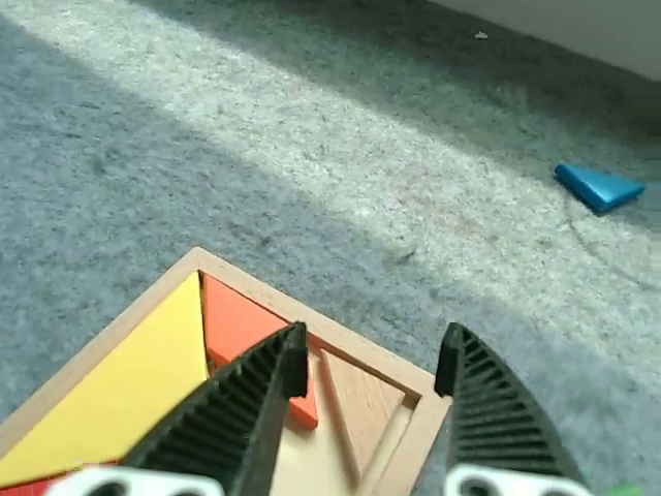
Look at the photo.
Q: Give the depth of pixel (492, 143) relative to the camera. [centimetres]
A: 28.1 cm.
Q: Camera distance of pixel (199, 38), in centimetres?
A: 32.8 cm.
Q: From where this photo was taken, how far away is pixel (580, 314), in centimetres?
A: 20.5 cm.
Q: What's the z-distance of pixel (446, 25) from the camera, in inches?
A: 15.0 in.
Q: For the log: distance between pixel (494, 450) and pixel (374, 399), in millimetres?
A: 92 mm.
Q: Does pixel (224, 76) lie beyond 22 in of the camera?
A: No.
